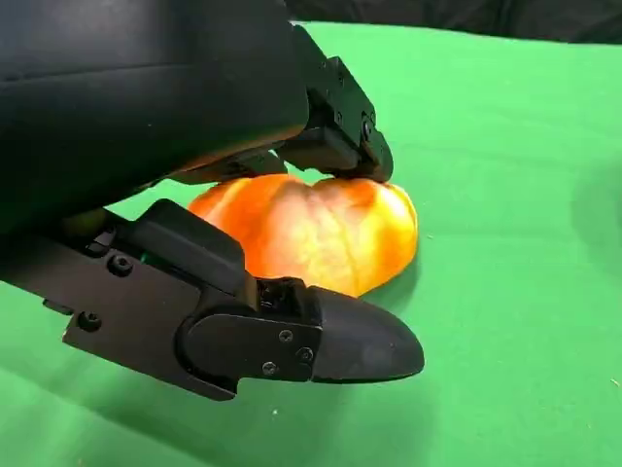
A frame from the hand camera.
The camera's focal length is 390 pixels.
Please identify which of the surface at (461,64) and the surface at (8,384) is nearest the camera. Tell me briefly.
The surface at (8,384) is closest.
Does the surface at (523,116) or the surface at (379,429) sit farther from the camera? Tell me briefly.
The surface at (523,116), by depth.
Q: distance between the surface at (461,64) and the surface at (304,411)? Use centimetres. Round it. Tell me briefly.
Approximately 38 cm.
